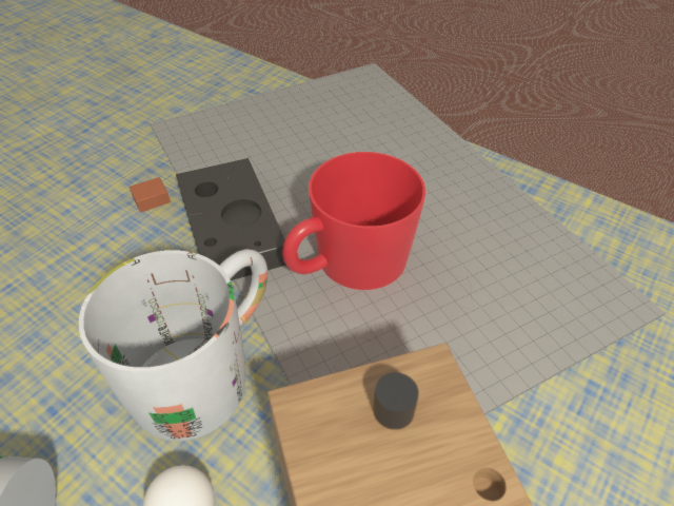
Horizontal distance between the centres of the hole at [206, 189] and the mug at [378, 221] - 0.13 m
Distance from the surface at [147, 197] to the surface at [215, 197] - 0.06 m
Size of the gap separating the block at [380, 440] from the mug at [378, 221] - 0.09 m
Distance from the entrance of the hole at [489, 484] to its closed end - 0.01 m
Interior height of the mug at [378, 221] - 0.06 m
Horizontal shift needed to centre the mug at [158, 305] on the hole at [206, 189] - 0.16 m
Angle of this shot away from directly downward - 43°
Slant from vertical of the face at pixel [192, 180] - 89°
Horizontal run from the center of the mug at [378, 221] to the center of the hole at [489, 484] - 0.20 m
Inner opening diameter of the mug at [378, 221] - 0.07 m
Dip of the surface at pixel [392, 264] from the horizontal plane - 84°
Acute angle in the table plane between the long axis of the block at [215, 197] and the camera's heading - 22°
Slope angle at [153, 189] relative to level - 1°
